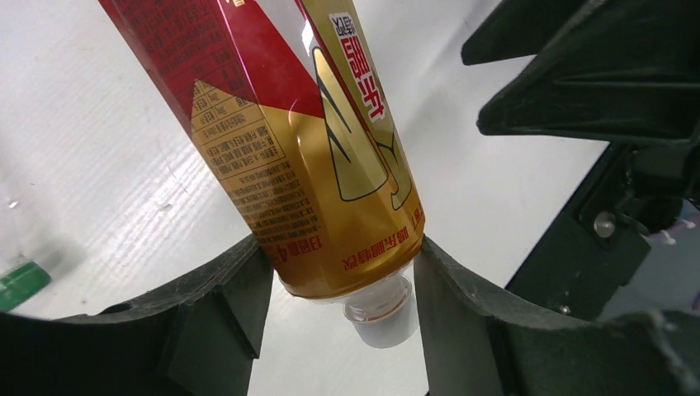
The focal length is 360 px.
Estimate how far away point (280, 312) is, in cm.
30.7
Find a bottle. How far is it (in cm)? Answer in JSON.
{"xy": [314, 148], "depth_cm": 10.2}
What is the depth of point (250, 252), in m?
0.117
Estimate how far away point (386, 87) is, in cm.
31.4
